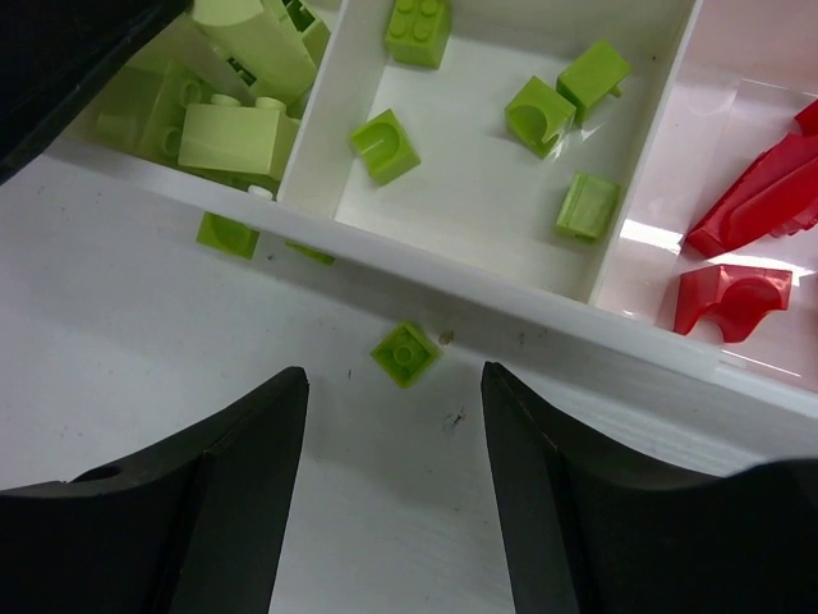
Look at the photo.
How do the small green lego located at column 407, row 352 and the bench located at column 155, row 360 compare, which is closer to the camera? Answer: small green lego
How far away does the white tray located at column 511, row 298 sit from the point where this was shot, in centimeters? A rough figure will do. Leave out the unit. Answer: 10
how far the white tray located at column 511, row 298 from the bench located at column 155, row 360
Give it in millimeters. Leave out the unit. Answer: 152
